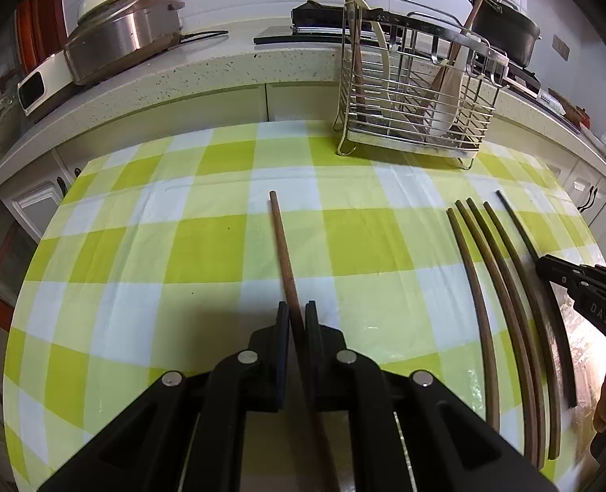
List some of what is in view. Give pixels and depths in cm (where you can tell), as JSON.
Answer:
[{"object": "steel cooker", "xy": [126, 37]}, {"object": "brown wooden chopstick", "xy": [283, 241], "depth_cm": 16.9}, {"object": "wire utensil rack", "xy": [414, 85]}, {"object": "speckled counter", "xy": [218, 78], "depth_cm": 21.0}, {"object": "green checked tablecloth", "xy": [138, 266], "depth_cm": 15.6}]

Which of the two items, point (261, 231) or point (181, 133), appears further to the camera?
point (181, 133)

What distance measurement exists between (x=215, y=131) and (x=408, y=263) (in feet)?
0.865

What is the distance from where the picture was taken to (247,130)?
268 millimetres

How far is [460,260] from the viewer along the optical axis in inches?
6.28

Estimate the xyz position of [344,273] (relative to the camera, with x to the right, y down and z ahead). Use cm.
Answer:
(2.7, 1.7, 15.5)

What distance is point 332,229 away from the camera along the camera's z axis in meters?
0.176

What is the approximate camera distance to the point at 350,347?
4.97 inches

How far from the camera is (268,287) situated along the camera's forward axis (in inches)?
5.84

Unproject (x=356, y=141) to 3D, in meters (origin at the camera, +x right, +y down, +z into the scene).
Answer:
(0.050, -0.097, 0.211)

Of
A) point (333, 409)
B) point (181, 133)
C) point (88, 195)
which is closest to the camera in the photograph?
point (333, 409)

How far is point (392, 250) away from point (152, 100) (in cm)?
30.0

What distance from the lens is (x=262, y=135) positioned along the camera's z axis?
26.0 cm

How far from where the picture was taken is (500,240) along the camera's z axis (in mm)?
172

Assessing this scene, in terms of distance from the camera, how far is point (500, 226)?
7.08 inches

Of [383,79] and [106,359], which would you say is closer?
[106,359]

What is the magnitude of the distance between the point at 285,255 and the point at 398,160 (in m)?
0.161

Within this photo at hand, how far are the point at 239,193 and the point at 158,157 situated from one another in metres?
0.140
